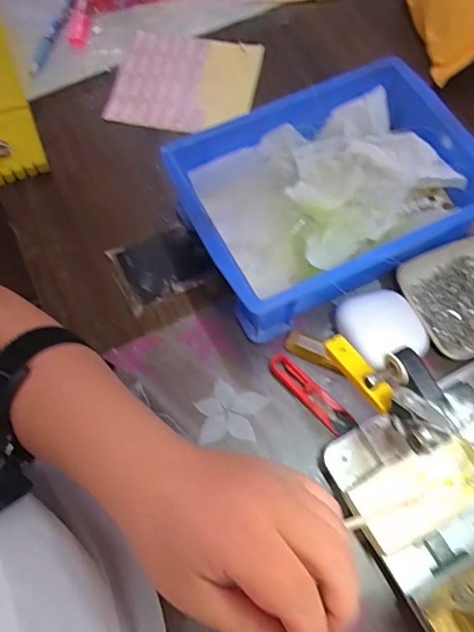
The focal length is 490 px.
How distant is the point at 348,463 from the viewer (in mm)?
368

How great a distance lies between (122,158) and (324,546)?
45.8 centimetres

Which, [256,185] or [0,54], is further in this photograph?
[0,54]

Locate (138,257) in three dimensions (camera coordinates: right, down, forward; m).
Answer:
(-0.091, -0.053, 0.460)

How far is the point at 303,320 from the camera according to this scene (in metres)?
0.459

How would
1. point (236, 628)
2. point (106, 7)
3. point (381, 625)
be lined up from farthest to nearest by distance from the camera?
point (106, 7)
point (381, 625)
point (236, 628)

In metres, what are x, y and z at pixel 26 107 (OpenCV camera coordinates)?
(-0.229, -0.224, 0.553)

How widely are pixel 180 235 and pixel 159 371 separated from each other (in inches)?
5.67

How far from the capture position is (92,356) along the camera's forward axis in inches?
12.24

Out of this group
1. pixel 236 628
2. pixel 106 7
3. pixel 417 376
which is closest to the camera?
pixel 236 628

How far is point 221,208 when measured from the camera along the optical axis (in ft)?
1.593

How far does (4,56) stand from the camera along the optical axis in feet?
1.915

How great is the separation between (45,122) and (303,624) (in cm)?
55.8

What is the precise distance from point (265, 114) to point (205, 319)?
0.193 metres

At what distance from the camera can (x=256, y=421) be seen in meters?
0.406

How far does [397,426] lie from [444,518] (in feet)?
0.338

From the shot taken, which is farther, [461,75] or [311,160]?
[461,75]

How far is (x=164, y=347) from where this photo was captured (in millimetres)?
436

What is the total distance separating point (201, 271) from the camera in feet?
1.547

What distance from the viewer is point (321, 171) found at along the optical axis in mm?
452

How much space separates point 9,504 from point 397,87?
468 millimetres

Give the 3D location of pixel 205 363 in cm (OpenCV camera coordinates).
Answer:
(-2.8, 4.3, 43.0)
